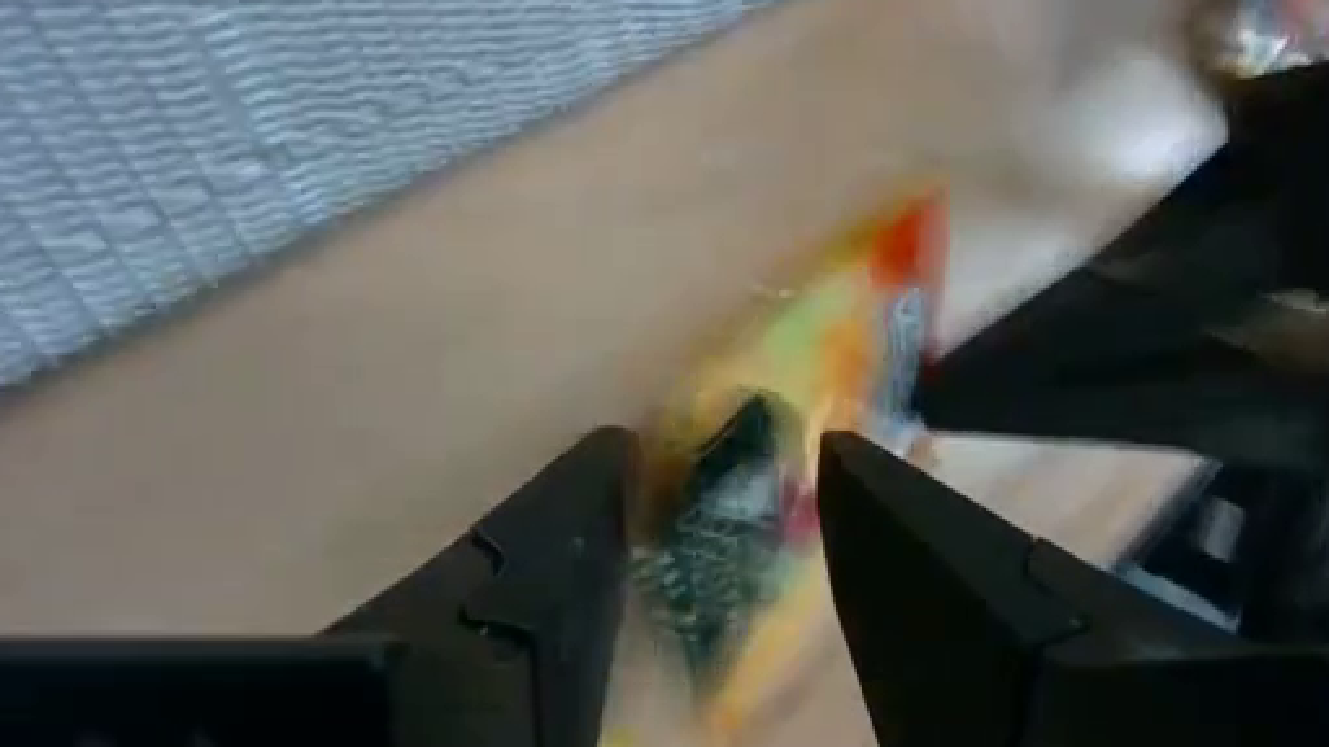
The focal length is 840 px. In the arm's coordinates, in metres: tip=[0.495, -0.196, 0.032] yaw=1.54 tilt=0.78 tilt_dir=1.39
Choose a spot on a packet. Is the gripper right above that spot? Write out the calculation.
Packet: pixel (772, 462)
Going straight down, the gripper lands at: (664, 432)
Offset right in the picture: about 0.018 m
Offset up in the picture: about -0.011 m
Picture right, in the arm's axes = (cos(yaw), sin(yaw)) = (cos(1.54), sin(1.54)) = (0.031, 1.000)
Picture up, in the arm's axes = (-sin(yaw), cos(yaw)) = (-1.000, 0.031)
Move = offset right * picture right + offset up * picture up = 0.018 * (0.031, 1.000) + (-0.011) * (-1.000, 0.031) = (0.012, 0.018) m
Target = tip + move = (0.495, -0.196) + (0.012, 0.018) = (0.507, -0.178) m
Distance to move = sqrt(0.012^2 + 0.018^2) = 0.022 m
Lined up (within 0.02 m)? 0.022 >= 0.02, so no
